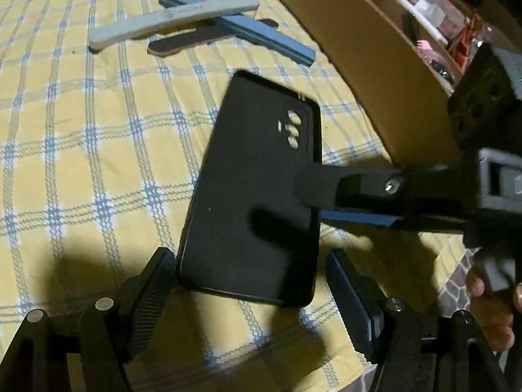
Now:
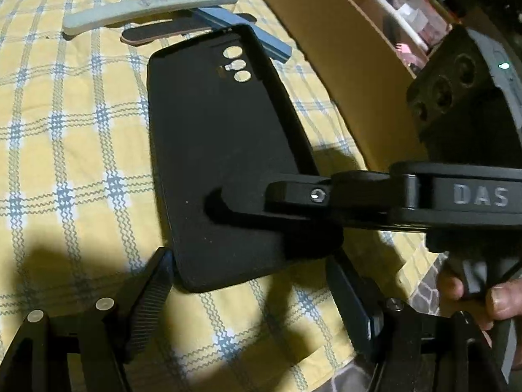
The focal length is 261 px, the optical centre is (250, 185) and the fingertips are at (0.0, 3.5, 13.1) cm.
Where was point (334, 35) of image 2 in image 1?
[356, 37]
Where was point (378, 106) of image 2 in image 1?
[403, 105]
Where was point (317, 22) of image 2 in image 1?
[337, 24]
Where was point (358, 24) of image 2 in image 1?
[378, 25]
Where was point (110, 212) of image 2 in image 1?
[149, 221]
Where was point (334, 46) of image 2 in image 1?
[357, 47]
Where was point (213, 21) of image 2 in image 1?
[237, 29]
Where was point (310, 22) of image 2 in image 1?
[330, 24]
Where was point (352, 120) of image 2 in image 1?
[378, 121]
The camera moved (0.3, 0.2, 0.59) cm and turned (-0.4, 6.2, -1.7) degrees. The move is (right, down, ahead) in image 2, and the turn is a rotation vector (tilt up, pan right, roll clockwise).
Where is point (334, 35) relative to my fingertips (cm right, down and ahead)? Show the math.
Match in image 1: (356, 37)
Lens distortion: too large to triangulate
Depth ≈ 23.2 cm
Right of the camera ≈ 8.9 cm
Down from the camera ≈ -15.8 cm
From the fingertips = (right, down, depth) − fingertips = (8.9, -15.8, 23.2) − (0.0, 3.5, 13.1) = (8.9, -19.3, 10.1) cm
Would closing now pinch that exact spot? no
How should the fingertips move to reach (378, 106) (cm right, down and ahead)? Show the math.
Match in image 1: (403, 105)
Lens distortion: too large to triangulate
Depth ≈ 21.3 cm
Right of the camera ≈ 11.9 cm
Down from the camera ≈ -7.4 cm
From the fingertips = (right, down, depth) − fingertips = (11.9, -7.4, 21.3) − (0.0, 3.5, 13.1) = (11.9, -10.9, 8.2) cm
Would closing now pinch that exact spot? no
